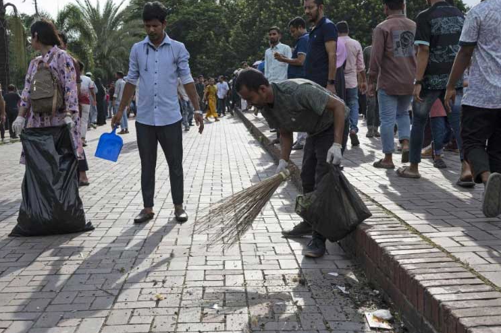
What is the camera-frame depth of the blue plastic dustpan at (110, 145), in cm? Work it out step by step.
Opposite edges: (115, 128), (106, 160)
Physical size across the line of sight: about 32.9 cm
Size in the image = sqrt((115 - 106)^2 + (160 - 128)^2) = 33 px
Focal length: about 570 px
Depth = focal length * physical size / size in the image = 570 * 32.9 / 33 = 568.3 cm
